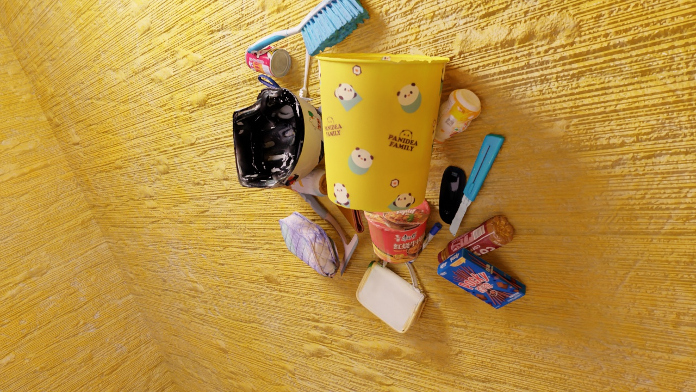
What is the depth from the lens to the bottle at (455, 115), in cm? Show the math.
Edges: (476, 94), (434, 139)
Actual span parallel to the image plane ≈ 11.1 cm
Apparent span = sqrt((476 - 434)^2 + (139 - 94)^2) = 62 px
Focal length ≈ 500 px
Depth = focal length * actual span / apparent span = 500 * 11.1 / 62 = 89.5 cm
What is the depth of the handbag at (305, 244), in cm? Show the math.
Edges: (279, 220), (339, 265)
Actual span parallel to the image plane ≈ 19.9 cm
Apparent span = sqrt((339 - 279)^2 + (265 - 220)^2) = 75 px
Depth = focal length * actual span / apparent span = 500 * 19.9 / 75 = 132.7 cm
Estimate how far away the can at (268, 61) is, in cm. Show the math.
Edges: (245, 53), (290, 66)
Actual span parallel to the image plane ≈ 11.0 cm
Apparent span = sqrt((290 - 245)^2 + (66 - 53)^2) = 47 px
Depth = focal length * actual span / apparent span = 500 * 11.0 / 47 = 117.0 cm
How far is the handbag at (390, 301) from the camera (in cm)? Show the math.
Edges: (366, 270), (420, 311)
Actual span parallel to the image plane ≈ 16.6 cm
Apparent span = sqrt((420 - 366)^2 + (311 - 270)^2) = 68 px
Depth = focal length * actual span / apparent span = 500 * 16.6 / 68 = 122.1 cm
